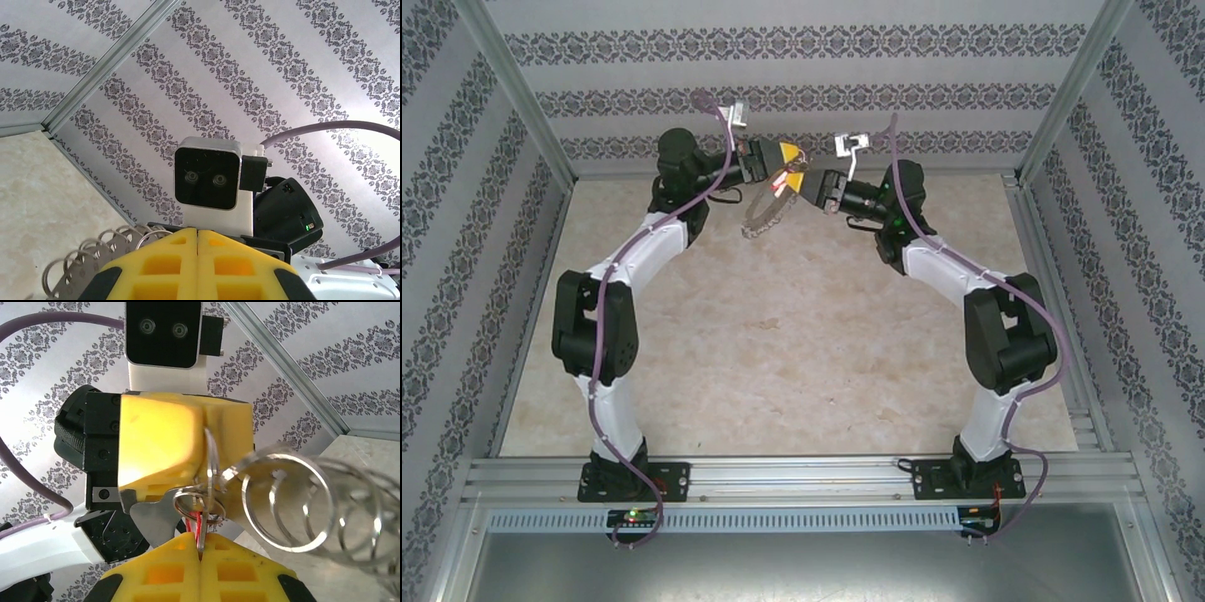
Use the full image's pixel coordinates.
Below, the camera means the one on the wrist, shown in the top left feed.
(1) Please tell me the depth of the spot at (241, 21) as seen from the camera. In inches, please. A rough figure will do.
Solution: About 25 inches
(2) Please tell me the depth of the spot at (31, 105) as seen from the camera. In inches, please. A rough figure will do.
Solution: About 24 inches
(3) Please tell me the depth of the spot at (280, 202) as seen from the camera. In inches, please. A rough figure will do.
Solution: About 9 inches
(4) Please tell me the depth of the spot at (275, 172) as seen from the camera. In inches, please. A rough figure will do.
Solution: About 28 inches
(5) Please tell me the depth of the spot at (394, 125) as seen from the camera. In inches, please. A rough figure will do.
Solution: About 26 inches
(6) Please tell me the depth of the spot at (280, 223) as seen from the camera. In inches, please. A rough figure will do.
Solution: About 9 inches
